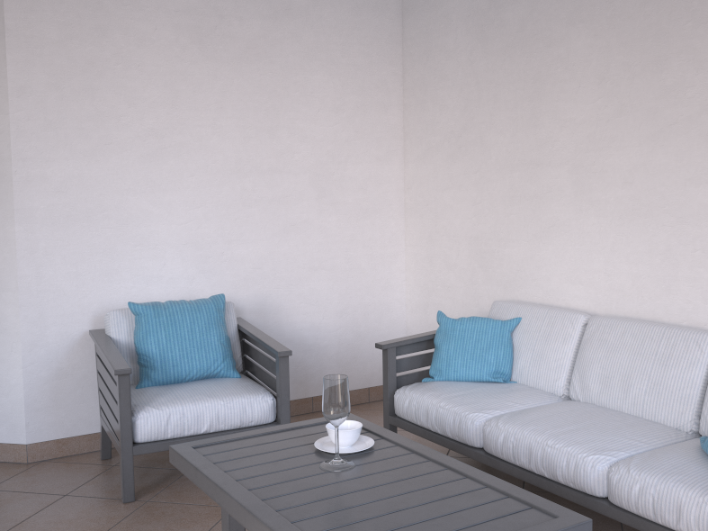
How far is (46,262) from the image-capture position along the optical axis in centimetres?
407

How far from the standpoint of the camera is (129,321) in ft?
13.4

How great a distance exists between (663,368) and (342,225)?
7.56 ft

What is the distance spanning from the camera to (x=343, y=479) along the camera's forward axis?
2404 mm

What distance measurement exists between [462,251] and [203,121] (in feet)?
5.36

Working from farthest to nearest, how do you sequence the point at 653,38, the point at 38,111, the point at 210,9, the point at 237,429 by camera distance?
the point at 210,9 → the point at 38,111 → the point at 237,429 → the point at 653,38

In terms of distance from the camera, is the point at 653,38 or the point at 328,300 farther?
the point at 328,300

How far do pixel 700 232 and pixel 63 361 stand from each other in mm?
3114

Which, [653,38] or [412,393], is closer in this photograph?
[653,38]

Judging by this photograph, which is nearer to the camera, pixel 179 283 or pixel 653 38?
pixel 653 38

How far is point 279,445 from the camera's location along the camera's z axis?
2745mm

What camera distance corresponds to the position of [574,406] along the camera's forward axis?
3332mm

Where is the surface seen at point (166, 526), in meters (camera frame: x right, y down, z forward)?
(-0.75, 1.05, 3.27)

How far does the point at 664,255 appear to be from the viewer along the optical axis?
340 cm

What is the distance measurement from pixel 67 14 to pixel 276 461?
2650mm

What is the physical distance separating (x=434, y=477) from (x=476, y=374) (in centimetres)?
144

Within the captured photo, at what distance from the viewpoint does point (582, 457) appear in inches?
111

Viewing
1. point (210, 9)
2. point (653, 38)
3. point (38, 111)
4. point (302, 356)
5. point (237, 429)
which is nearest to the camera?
point (653, 38)

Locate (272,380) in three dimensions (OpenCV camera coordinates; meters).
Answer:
(-0.40, 0.57, 3.98)

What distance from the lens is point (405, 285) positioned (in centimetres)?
517

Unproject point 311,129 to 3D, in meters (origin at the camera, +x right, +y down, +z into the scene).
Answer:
(-0.25, -0.81, 4.76)

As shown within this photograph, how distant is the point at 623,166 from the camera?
356 cm

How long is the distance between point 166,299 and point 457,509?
8.65 ft
